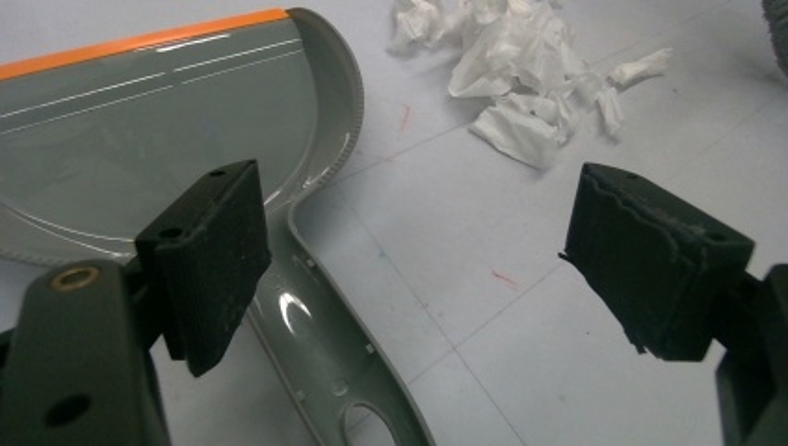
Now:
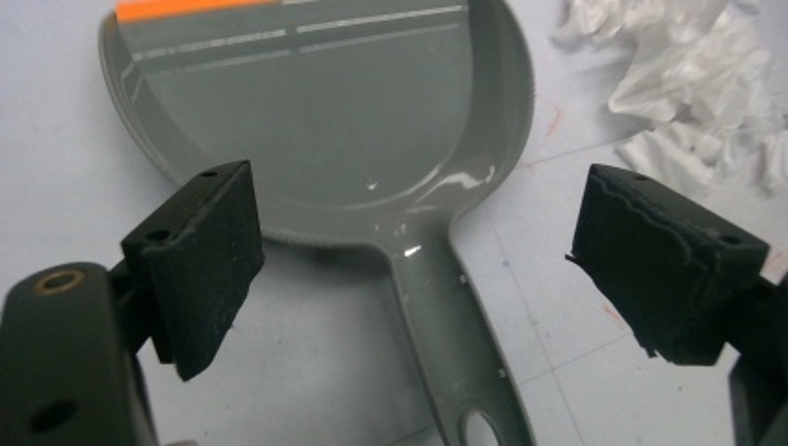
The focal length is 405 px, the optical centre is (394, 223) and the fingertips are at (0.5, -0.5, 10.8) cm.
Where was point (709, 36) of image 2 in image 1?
[510, 17]
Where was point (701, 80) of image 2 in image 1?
[520, 55]
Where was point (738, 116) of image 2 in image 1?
[559, 75]
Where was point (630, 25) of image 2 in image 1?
[453, 26]
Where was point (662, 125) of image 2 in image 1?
[500, 98]
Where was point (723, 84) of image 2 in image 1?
[536, 51]
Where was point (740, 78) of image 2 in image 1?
[546, 44]
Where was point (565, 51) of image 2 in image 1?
[403, 58]
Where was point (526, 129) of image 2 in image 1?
[358, 125]
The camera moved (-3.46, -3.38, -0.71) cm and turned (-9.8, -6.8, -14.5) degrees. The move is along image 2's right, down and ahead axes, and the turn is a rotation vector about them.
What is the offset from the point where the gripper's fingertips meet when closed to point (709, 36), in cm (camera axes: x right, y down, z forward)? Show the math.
In image 1: (510, 17)
Lens distortion: small
With the camera's turn undone = (510, 17) rotated by (9.8, 6.8, 14.5) degrees = (646, -43)
Shift in y = -43 - 36 = -79 px
Pixels from centre = -43 - 223 = -266 px
Depth = (focal length × move down - pixels from centre × move ahead) / shift = (405 × (-3.38) - (-266) × (-0.71)) / (-79) = (-1368.9 - 188.86) / (-79) = -1557.76 / (-79) = 19.7 cm
Right of the camera ≈ 15.5 cm
Down from the camera ≈ -9.2 cm
From the fingertips = (right, down, depth) - fingertips = (15.5, -9.2, 19.7) - (0.5, -0.5, 10.8) = (15.0, -8.7, 8.9) cm
Would the fingertips close on that exact spot? no
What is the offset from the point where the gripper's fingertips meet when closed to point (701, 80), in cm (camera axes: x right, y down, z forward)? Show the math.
In image 1: (520, 55)
Lens distortion: small
With the camera's turn undone = (520, 55) rotated by (9.8, 6.8, 14.5) degrees = (643, 6)
Shift in y = 6 - 80 = -74 px
Pixels from centre = 6 - 223 = -217 px
Depth = (focal length × move down - pixels from centre × move ahead) / shift = (405 × (-3.38) - (-217) × (-0.71)) / (-74) = (-1368.9 - 154.07) / (-74) = -1522.97 / (-74) = 20.6 cm
Right of the camera ≈ 15.9 cm
Down from the camera ≈ -7.3 cm
From the fingertips = (right, down, depth) - fingertips = (15.9, -7.3, 20.6) - (0.5, -0.5, 10.8) = (15.4, -6.8, 9.8) cm
Would the fingertips close on that exact spot? no
